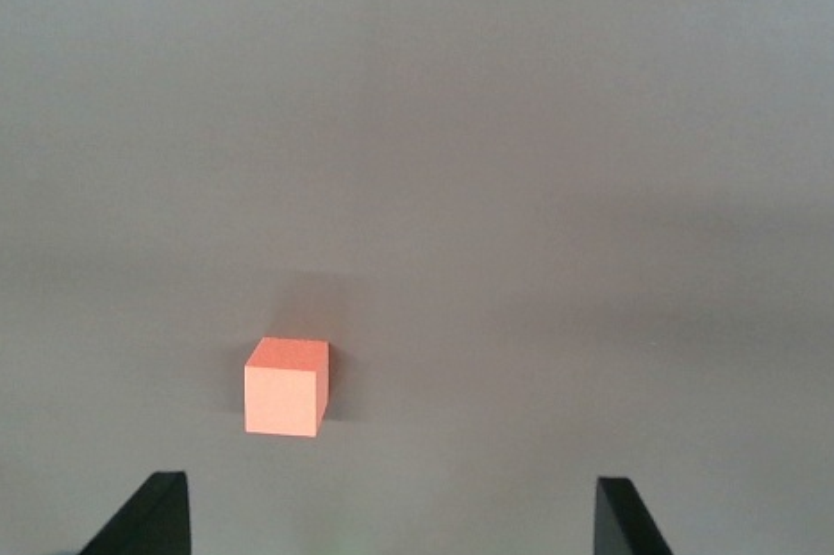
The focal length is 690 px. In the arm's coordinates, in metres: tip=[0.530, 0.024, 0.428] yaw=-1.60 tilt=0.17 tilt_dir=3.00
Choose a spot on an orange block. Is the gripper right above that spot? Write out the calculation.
Orange block: pixel (286, 388)
Going straight down, the gripper lands at: (434, 166)
Offset right in the image ≈ -0.127 m
Offset up in the image ≈ -0.179 m
Image right, in the arm's axes = (cos(yaw), sin(yaw)) = (cos(-1.60), sin(-1.60)) = (-0.029, -1.000)
Image up, in the arm's axes = (-sin(yaw), cos(yaw)) = (1.000, -0.029)
Move = offset right × image right + offset up × image up = -0.127 × (-0.029, -1.000) + (-0.179) × (1.000, -0.029) = (-0.175, 0.132) m
Target = tip + move = (0.530, 0.024) + (-0.175, 0.132) = (0.355, 0.156) m
Distance to move = √((-0.175)² + 0.132²) = 0.219 m
Lined up (within 0.02 m)? 0.219 ≥ 0.02, so no
